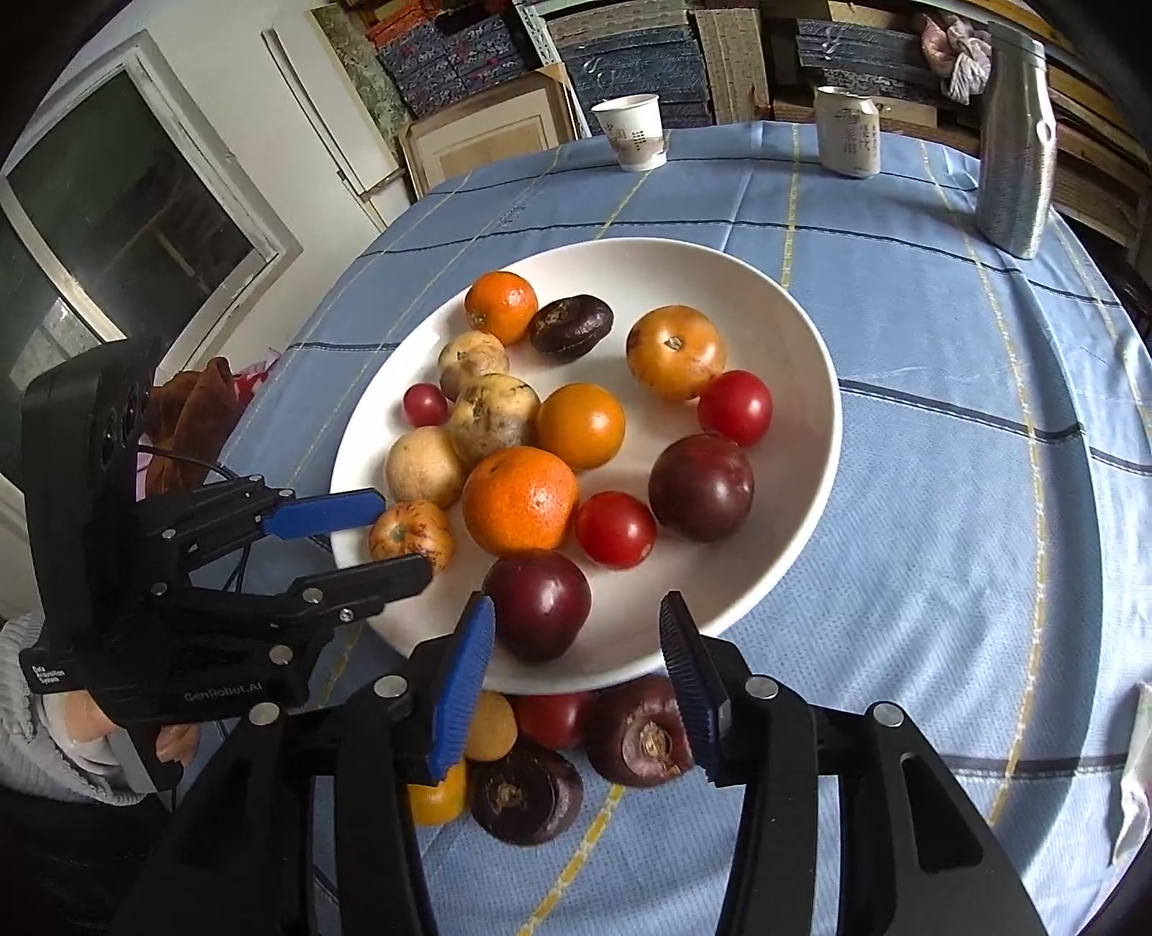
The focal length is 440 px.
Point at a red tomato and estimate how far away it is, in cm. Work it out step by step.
Position in the image: (613, 524)
Endpoints: (592, 496), (639, 562)
Apparent size = √((639 - 592)² + (562 - 496)²) = 81 px
Physical size ≈ 3.0 cm
Depth = focal length · physical size / apparent size = 440 · 3.0 / 81 = 16.3 cm
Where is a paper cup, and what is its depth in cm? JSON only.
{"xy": [630, 122], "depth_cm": 33.8}
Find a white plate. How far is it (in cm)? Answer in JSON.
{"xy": [638, 274], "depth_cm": 24.6}
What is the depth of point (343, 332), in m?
0.396
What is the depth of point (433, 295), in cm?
36.7
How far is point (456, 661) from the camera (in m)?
0.088
